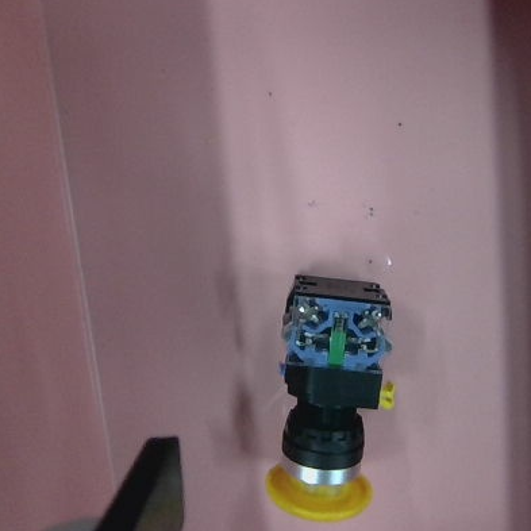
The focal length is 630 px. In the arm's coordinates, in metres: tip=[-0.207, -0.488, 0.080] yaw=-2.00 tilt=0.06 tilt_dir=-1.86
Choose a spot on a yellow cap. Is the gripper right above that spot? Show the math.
Yellow cap: at (311, 503)
Going straight down, the gripper lands at: (350, 384)
Error right in the picture ~ -0.014 m
Error up in the picture ~ -0.042 m
Picture right, in the arm's axes = (cos(yaw), sin(yaw)) = (cos(-2.00), sin(-2.00)) = (-0.416, -0.909)
Picture up, in the arm's axes = (-sin(yaw), cos(yaw)) = (0.909, -0.416)
Move = error right * picture right + error up * picture up = -0.014 * (-0.416, -0.909) + (-0.042) * (0.909, -0.416) = (-0.032, 0.030) m
New position = tip + move = (-0.207, -0.488) + (-0.032, 0.030) = (-0.239, -0.458) m
Length of the move = sqrt((-0.032)**2 + 0.030**2) = 0.044 m
Lined up (within 0.02 m)? 0.044 >= 0.02, so no
